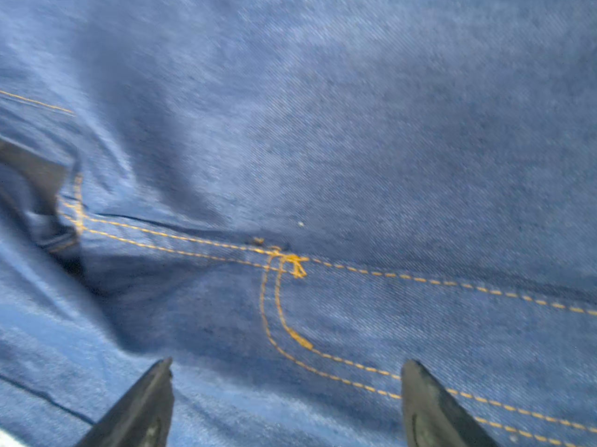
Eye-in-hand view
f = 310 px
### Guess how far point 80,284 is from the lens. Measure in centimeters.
About 13.8 centimeters.

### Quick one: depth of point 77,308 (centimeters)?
Roughly 12.8 centimeters from the viewpoint.

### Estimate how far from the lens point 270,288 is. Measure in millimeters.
131 millimeters.

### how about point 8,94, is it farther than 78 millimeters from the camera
Yes

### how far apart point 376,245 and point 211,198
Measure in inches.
My estimate is 2.9 inches.

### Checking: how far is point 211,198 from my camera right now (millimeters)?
The camera is 137 millimeters from point 211,198.

